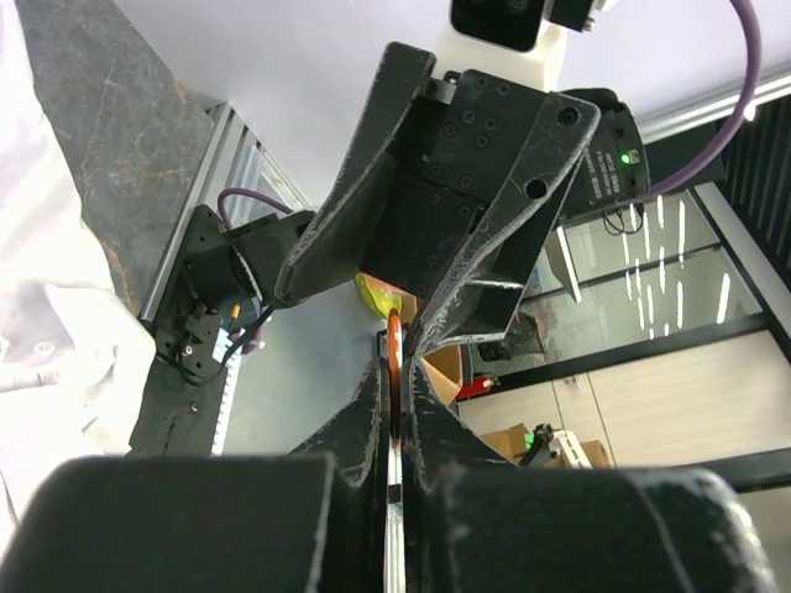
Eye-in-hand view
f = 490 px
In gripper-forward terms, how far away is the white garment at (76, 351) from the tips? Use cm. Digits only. 10.0
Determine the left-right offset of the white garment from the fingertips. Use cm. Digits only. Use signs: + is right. -22.0
